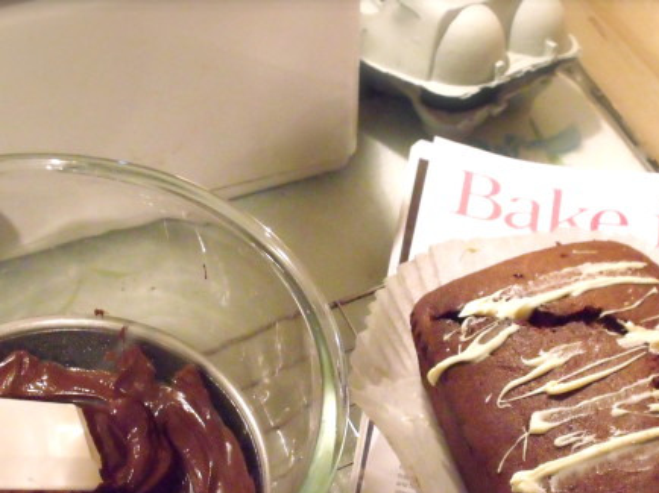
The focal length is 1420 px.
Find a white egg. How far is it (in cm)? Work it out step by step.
Position in the image: (471, 49)
Endpoints: (448, 82), (494, 12)
Size in the image = sqrt((494 - 448)^2 + (82 - 12)^2) = 84 px
Real size: about 5.0 cm
Distance = focal length * real size / size in the image = 1420 * 5.0 / 84 = 84.5 cm
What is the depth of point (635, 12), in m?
0.937
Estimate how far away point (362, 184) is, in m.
0.897
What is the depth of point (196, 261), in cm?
75.0
